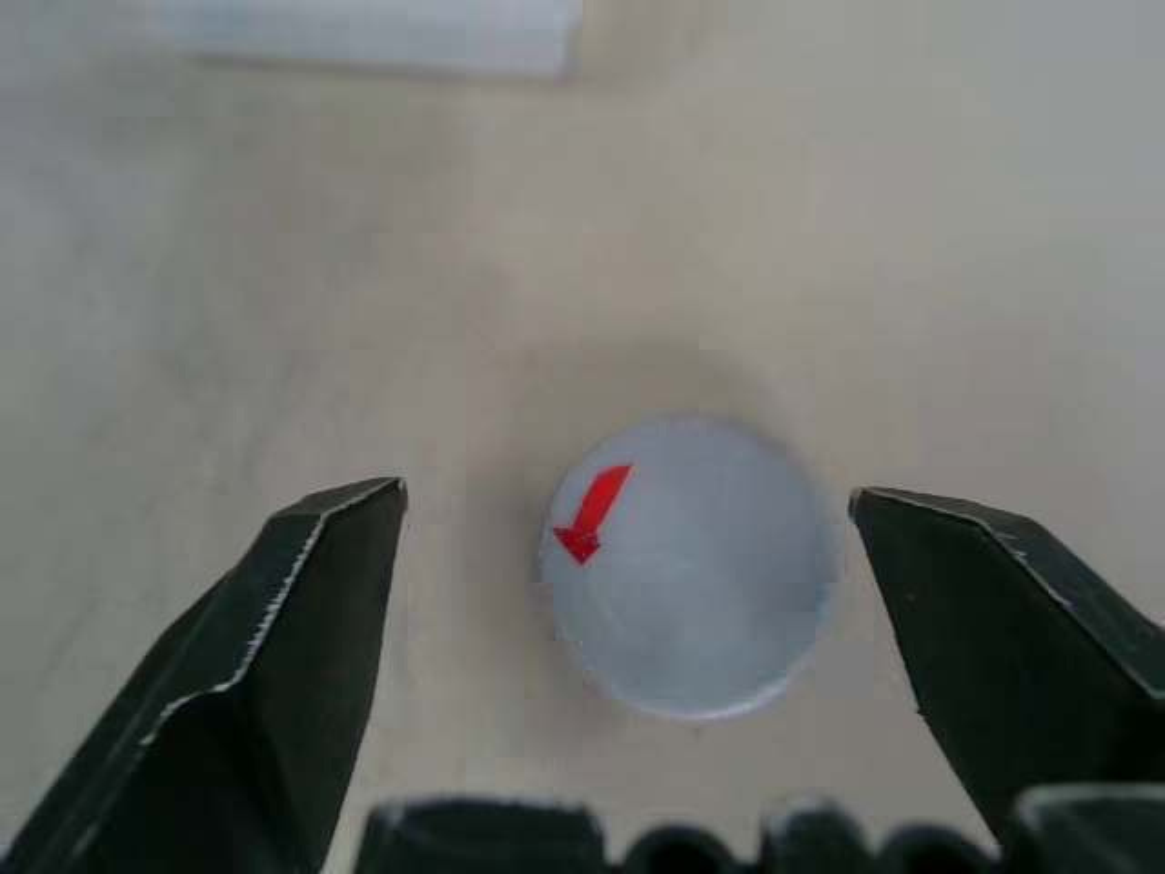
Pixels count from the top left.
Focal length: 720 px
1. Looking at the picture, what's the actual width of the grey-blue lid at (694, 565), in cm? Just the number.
4.8
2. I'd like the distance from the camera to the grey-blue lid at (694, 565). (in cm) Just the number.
11.6
